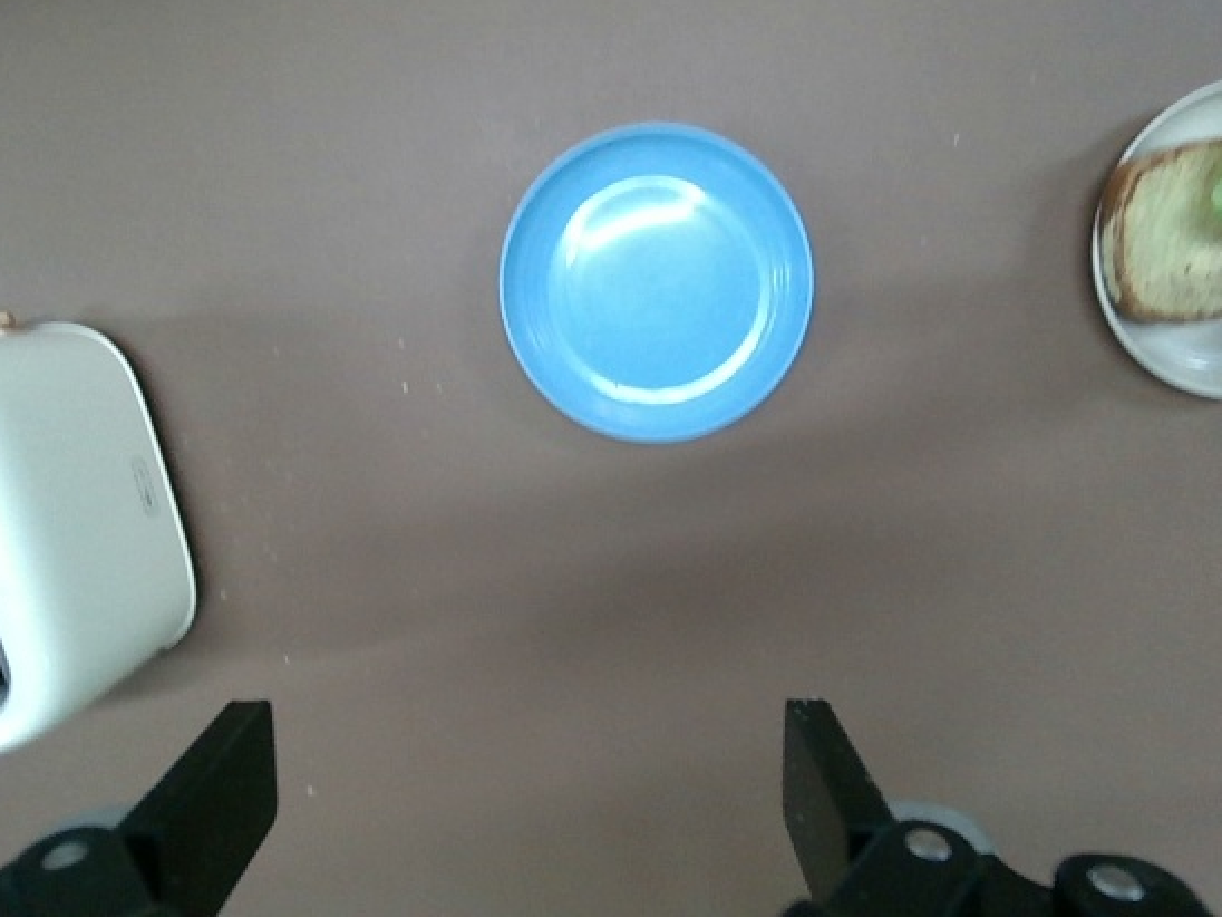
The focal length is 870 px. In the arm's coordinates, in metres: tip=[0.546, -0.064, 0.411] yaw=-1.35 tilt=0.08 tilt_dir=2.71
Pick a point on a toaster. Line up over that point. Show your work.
Toaster: at (23, 509)
Spot straight below the gripper: (601, 391)
Gap right in the picture ≈ -0.297 m
Gap up in the picture ≈ -0.036 m
Picture right, in the arm's axes = (cos(yaw), sin(yaw)) = (cos(-1.35), sin(-1.35)) = (0.219, -0.976)
Picture up, in the arm's axes = (-sin(yaw), cos(yaw)) = (0.976, 0.219)
Move = gap right × picture right + gap up × picture up = -0.297 × (0.219, -0.976) + (-0.036) × (0.976, 0.219) = (-0.100, 0.282) m
New position = tip + move = (0.546, -0.064) + (-0.100, 0.282) = (0.446, 0.218) m
Distance to move = √((-0.100)² + 0.282²) = 0.299 m
Already lined up (within 0.02 m)? 0.299 ≥ 0.02, so no
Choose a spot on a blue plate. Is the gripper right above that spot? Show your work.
Blue plate: at (656, 259)
Spot straight below the gripper: (601, 391)
Gap right in the picture ≈ 0.037 m
Gap up in the picture ≈ 0.084 m
Picture right, in the arm's axes = (cos(yaw), sin(yaw)) = (cos(-1.35), sin(-1.35)) = (0.219, -0.976)
Picture up, in the arm's axes = (-sin(yaw), cos(yaw)) = (0.976, 0.219)
Move = gap right × picture right + gap up × picture up = 0.037 × (0.219, -0.976) + 0.084 × (0.976, 0.219) = (0.090, -0.018) m
New position = tip + move = (0.546, -0.064) + (0.090, -0.018) = (0.636, -0.082) m
Distance to move = √(0.090² + (-0.018)²) = 0.092 m
Lined up (within 0.02 m)? 0.092 ≥ 0.02, so no
